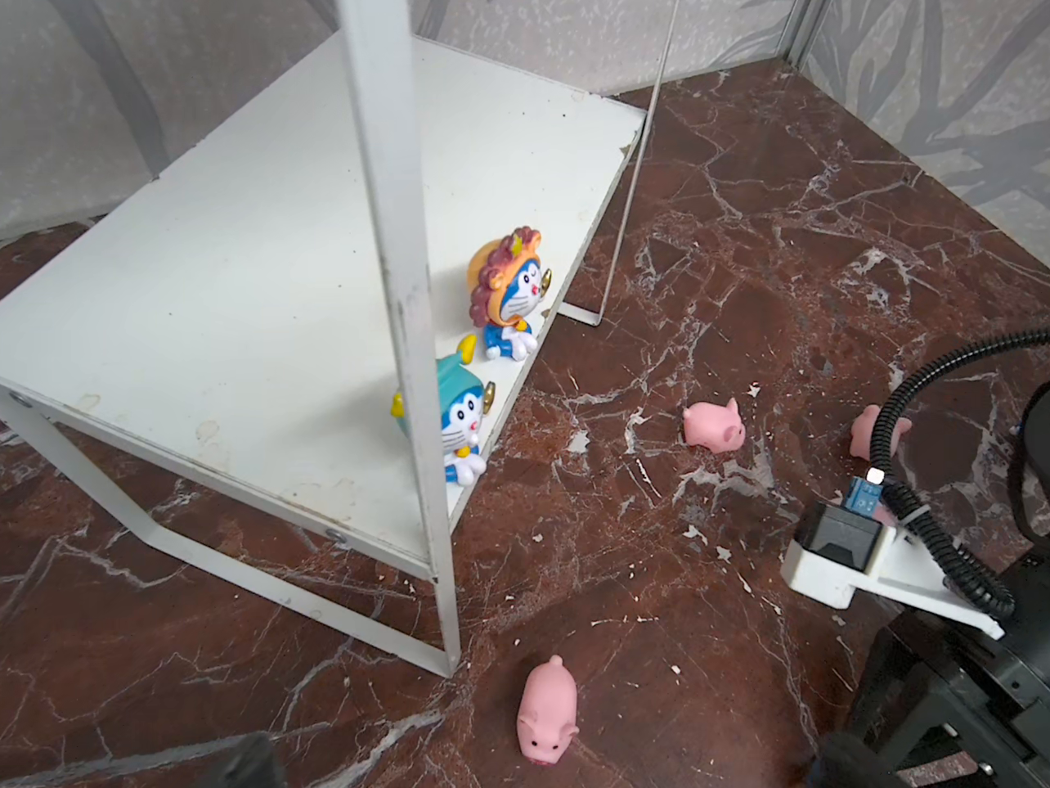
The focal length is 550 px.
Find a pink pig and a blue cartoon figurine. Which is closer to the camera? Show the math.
Pink pig: pixel (548, 708), depth ~ 29.4 cm
Blue cartoon figurine: pixel (510, 285), depth ~ 19.8 cm
Compare the depths: 19.8 < 29.4
Answer: blue cartoon figurine
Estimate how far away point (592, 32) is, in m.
0.63
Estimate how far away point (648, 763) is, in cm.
30.9
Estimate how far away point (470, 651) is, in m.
0.33
